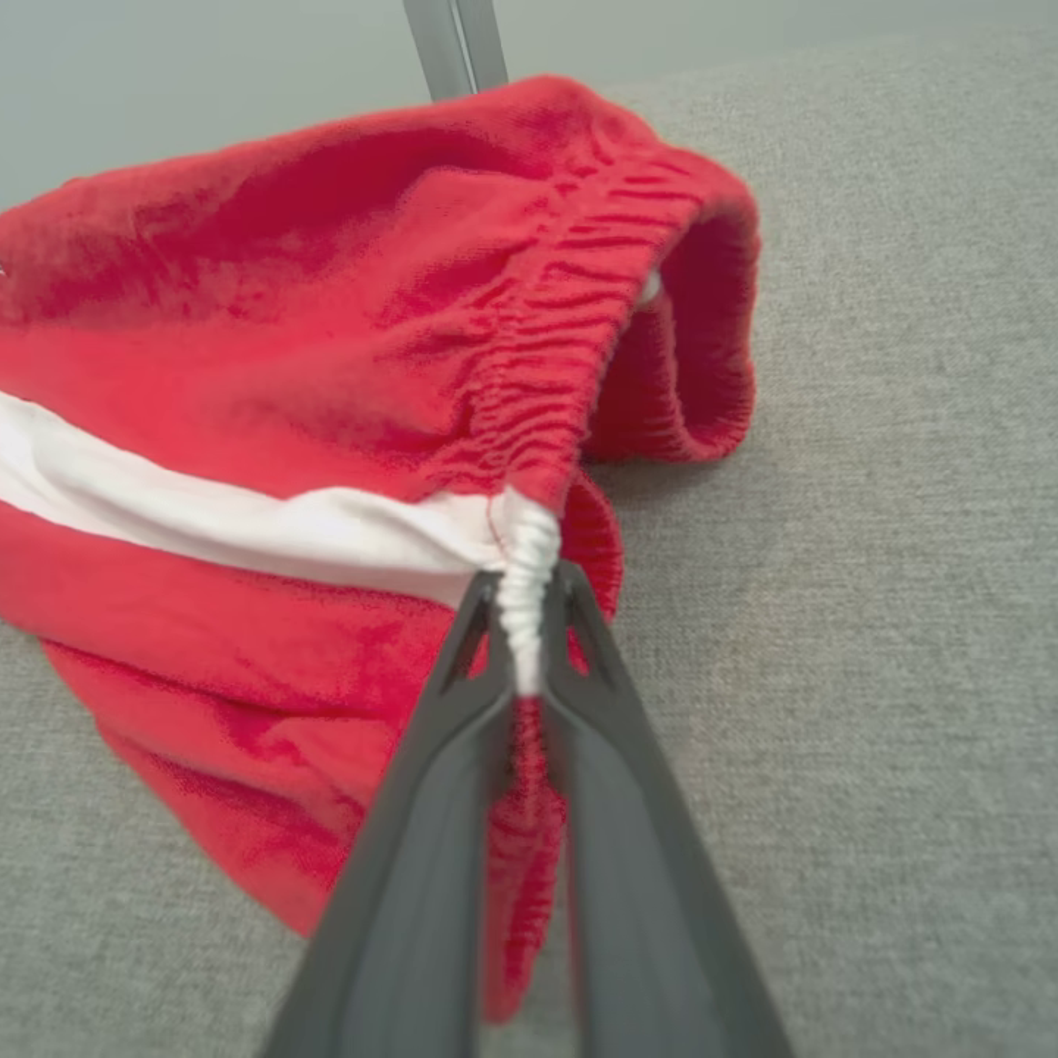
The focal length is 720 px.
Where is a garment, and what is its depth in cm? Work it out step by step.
Location: (243, 401)
Edges: (58, 670), (572, 83)
Span in the image = √((572 − 58)² + (670 − 83)²) = 780 px
Real span ≈ 16.5 cm
Distance = focal length × real span / span in the image = 720 × 16.5 / 780 = 15.2 cm
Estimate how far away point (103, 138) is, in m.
0.718
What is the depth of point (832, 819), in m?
0.114
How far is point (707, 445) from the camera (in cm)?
15.3
